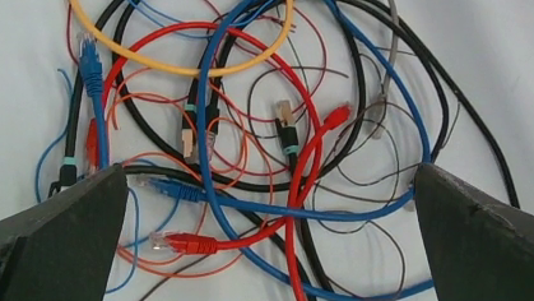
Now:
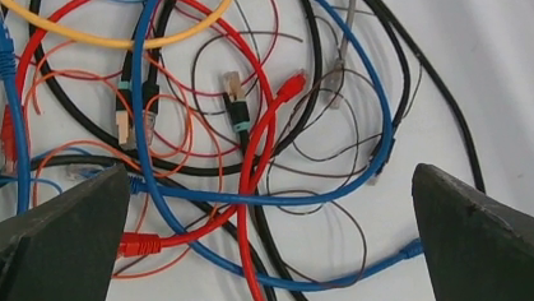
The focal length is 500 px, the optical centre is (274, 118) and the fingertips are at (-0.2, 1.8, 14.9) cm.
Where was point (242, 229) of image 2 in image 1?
[289, 241]
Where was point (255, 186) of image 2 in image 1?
[302, 203]
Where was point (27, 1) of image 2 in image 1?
[112, 34]
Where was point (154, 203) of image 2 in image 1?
[212, 211]
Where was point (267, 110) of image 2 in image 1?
[314, 135]
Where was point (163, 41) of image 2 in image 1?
[224, 71]
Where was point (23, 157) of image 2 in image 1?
[104, 163]
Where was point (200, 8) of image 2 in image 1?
[257, 44]
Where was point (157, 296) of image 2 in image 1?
[210, 296]
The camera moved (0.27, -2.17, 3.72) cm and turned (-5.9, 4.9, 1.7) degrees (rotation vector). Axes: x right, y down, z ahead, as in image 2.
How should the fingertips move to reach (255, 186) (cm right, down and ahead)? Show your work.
Match in image 1: (302, 203)
Lens distortion: small
Without the rotation = (302, 203) rotated by (5.9, -4.9, -1.7) degrees = (261, 150)
Disparity in y = 150 - 186 = -36 px
Pixels from centre = 150 - 118 = 32 px
Depth = (focal length * move down - pixels from centre * move ahead) / disparity = (500 * (-2.17) - 32 * 3.72) / (-36) = (-1085 - 119.04) / (-36) = -1204.04 / (-36) = 33.4 cm
Right of the camera = (x - centre x) * depth / focal length = (255 - 274) * 33.4 / 500 = -1.3 cm
Down from the camera = (y - centre y) * depth / focal length = (186 - 118) * 33.4 / 500 = 4.5 cm
From the fingertips = (right, down, depth) - fingertips = (-1.3, 4.5, 33.4) - (-0.2, 1.8, 14.9) = (-1.1, 2.7, 18.5) cm
Between the fingers? no
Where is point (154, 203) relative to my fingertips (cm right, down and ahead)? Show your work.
Match in image 1: (212, 211)
Lens distortion: small
Without the rotation = (212, 211) rotated by (5.9, -4.9, -1.7) degrees = (171, 162)
Disparity in y = 162 - 203 = -41 px
Pixels from centre = 162 - 118 = 44 px
Depth = (focal length * move down - pixels from centre * move ahead) / disparity = (500 * (-2.17) - 44 * 3.72) / (-41) = (-1085 - 163.68) / (-41) = -1248.68 / (-41) = 30.5 cm
Right of the camera = (x - centre x) * depth / focal length = (154 - 274) * 30.5 / 500 = -7.3 cm
Down from the camera = (y - centre y) * depth / focal length = (203 - 118) * 30.5 / 500 = 5.2 cm
From the fingertips = (right, down, depth) - fingertips = (-7.3, 5.2, 30.5) - (-0.2, 1.8, 14.9) = (-7.1, 3.4, 15.6) cm
Between the fingers? no
